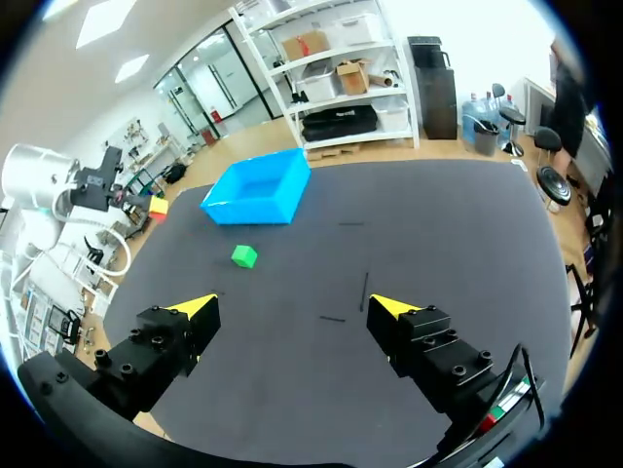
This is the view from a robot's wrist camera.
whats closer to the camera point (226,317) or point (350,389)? Between point (226,317) and point (350,389), the one that comes first in depth is point (350,389).
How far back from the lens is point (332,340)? Point (332,340) is at a depth of 23.4 cm.
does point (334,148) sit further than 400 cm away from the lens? no
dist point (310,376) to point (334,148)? The Euclidean distance from point (310,376) to point (334,148) measures 194.5 cm.
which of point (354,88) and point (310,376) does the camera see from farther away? Of the two, point (354,88) and point (310,376), the farther is point (354,88).
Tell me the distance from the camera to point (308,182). The photo places point (308,182) at a depth of 46.9 cm.
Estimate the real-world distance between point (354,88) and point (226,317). As the crow flies, point (354,88) to point (226,317) is 163.8 cm.
